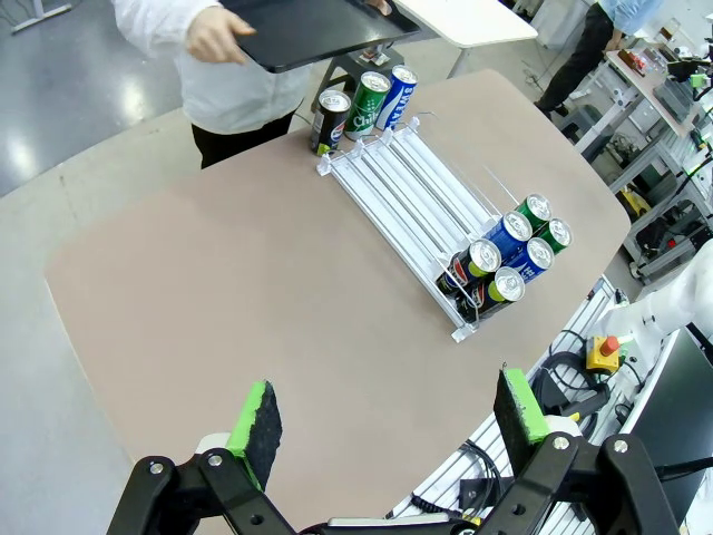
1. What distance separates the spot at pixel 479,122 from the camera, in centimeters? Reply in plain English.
The depth of the spot at pixel 479,122 is 87.9 centimeters.
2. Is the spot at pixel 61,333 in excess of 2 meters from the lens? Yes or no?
No
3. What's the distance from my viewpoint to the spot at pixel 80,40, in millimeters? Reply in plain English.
Measured from the camera, the spot at pixel 80,40 is 1780 millimeters away.
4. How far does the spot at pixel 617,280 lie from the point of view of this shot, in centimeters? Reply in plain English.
The estimated depth of the spot at pixel 617,280 from the camera is 208.7 centimeters.
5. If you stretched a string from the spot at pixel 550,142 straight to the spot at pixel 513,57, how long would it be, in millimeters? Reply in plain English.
From the spot at pixel 550,142 to the spot at pixel 513,57 it is 2514 millimeters.
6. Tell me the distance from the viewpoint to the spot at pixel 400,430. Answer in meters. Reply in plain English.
The spot at pixel 400,430 has a depth from the camera of 0.543 meters.
